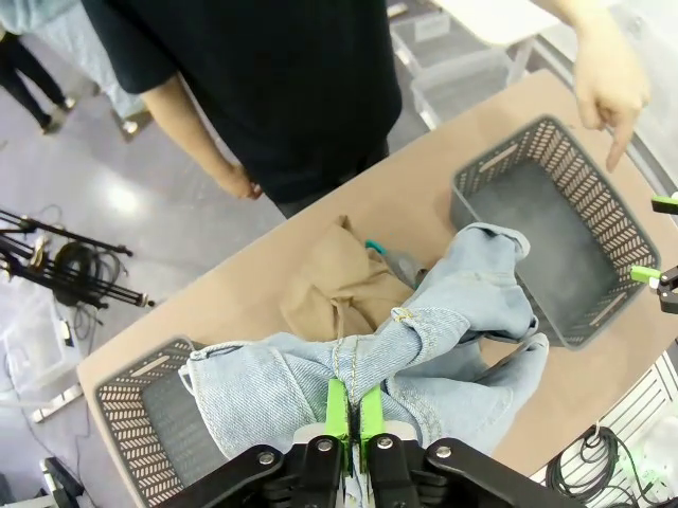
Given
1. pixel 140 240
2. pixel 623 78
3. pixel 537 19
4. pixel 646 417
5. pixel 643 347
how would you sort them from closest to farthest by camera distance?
pixel 623 78 → pixel 643 347 → pixel 646 417 → pixel 537 19 → pixel 140 240

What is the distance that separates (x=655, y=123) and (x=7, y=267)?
2704 millimetres

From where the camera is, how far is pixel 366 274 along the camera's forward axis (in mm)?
526

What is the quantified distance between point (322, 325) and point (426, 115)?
4.104 ft

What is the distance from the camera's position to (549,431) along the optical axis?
509 mm

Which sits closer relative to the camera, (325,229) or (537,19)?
(325,229)

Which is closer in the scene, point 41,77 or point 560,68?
point 560,68

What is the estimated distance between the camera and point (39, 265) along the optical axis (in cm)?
101.1

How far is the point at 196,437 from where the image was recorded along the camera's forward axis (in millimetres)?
589

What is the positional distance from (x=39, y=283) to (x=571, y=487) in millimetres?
1815

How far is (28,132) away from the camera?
7.078 ft

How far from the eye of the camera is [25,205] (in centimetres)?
196.6

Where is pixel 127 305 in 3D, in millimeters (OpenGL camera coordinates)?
(-1000, -242, -1643)

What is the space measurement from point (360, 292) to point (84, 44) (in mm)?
1702

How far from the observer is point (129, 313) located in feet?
5.349

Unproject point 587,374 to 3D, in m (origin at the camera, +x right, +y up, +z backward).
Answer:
(0.413, -0.198, -0.520)

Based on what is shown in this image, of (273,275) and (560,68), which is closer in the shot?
(273,275)

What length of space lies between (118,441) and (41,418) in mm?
1750

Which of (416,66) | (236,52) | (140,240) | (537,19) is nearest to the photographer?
(236,52)

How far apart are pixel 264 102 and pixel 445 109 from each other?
1.221m

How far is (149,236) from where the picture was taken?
68.09 inches

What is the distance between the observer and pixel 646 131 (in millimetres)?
1322

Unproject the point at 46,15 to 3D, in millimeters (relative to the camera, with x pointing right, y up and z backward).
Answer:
(-1174, 966, -991)
